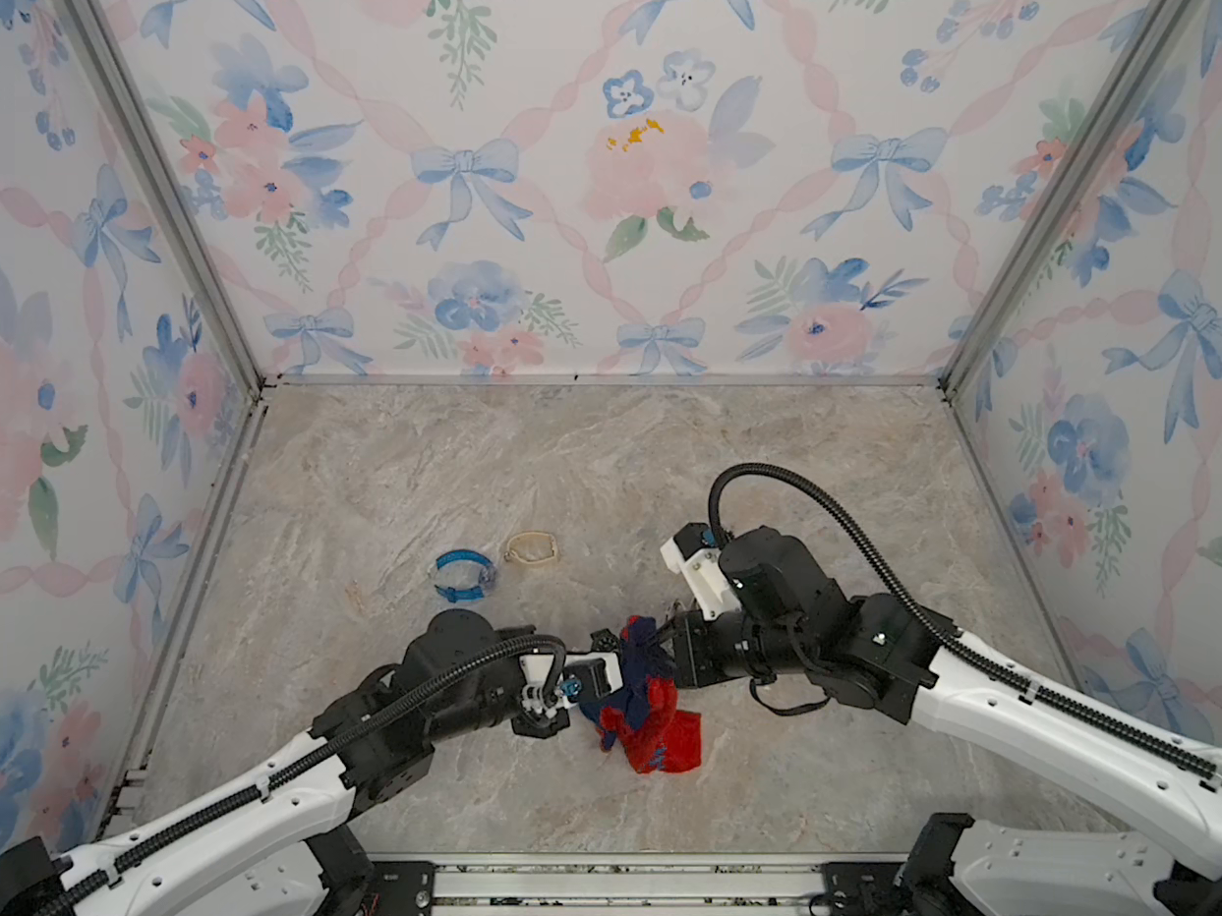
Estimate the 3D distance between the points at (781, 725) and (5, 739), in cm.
82.4
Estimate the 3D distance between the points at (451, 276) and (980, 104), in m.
0.741
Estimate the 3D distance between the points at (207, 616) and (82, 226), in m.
0.500
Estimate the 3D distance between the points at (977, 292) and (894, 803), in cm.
76.4
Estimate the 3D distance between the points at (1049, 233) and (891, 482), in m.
0.400
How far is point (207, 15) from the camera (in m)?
0.838
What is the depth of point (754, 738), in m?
0.869
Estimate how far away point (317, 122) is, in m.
0.937
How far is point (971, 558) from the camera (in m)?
1.027
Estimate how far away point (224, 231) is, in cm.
104.4
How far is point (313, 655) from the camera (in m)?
0.933
